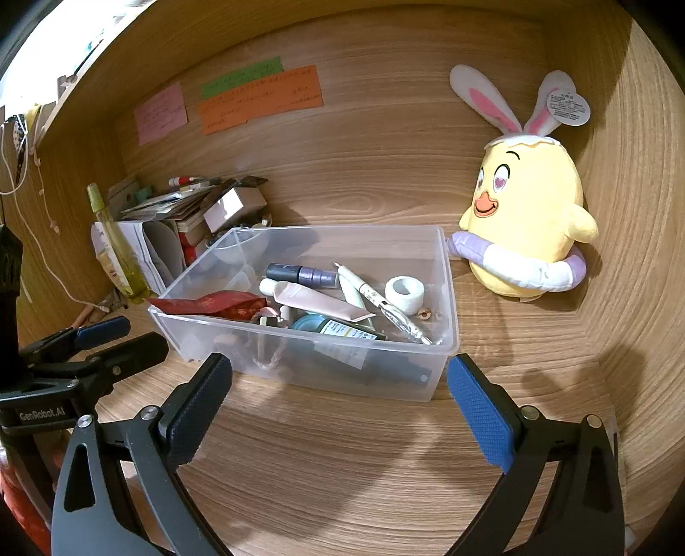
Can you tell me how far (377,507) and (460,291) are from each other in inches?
9.42

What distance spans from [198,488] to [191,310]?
0.154 m

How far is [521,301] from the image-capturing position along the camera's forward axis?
9.74 inches

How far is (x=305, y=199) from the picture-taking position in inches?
15.30

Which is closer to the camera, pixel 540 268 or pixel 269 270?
pixel 540 268

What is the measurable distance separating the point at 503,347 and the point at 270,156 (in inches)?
15.40

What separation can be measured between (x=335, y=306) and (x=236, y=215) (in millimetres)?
213

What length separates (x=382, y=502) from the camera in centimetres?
12.7

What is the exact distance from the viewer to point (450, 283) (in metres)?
0.180

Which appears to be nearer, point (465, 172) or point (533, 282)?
point (533, 282)

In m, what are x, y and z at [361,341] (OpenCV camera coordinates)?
(0.014, 0.034, 0.152)

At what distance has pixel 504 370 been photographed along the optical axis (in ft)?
0.621

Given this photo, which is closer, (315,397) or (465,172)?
(315,397)

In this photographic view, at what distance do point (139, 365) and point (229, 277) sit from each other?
0.215 metres

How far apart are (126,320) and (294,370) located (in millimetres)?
161

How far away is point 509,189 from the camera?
0.193m

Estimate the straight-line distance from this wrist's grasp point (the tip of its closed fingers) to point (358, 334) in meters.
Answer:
0.067

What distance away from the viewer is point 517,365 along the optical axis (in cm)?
19.0

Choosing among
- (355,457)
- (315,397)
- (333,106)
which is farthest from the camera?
(333,106)

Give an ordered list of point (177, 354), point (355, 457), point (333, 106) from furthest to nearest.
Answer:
point (333, 106) > point (177, 354) > point (355, 457)

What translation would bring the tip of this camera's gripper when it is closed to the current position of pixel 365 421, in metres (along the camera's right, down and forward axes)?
(0.020, 0.068, 0.053)

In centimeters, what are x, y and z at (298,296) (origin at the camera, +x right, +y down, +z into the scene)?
(-4.2, 1.3, 27.8)

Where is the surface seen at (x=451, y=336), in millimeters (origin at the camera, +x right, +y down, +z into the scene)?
(68, 31, 145)

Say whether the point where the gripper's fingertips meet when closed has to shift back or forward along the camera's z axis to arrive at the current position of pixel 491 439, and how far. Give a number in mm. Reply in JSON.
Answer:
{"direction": "back", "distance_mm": 64}

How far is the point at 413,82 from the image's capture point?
9.91 inches

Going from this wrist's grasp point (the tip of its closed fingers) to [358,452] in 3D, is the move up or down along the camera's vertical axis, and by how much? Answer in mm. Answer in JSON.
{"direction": "down", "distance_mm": 84}

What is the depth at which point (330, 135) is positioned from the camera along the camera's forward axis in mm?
322
